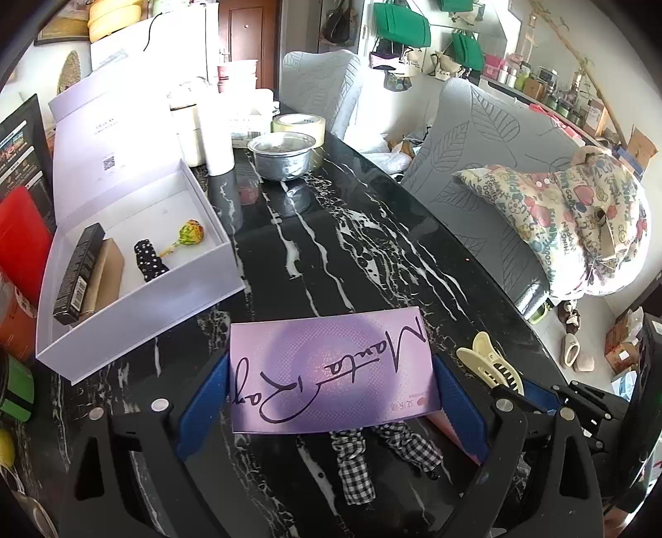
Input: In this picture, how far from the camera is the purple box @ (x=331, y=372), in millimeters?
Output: 99 millimeters
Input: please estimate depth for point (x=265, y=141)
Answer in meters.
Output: 0.341 meters
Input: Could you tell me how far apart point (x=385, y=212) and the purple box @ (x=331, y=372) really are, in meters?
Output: 0.263 meters
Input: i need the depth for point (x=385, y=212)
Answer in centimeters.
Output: 31.8 centimeters
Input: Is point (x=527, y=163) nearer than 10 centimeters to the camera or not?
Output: no
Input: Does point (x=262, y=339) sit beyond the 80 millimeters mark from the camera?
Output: yes
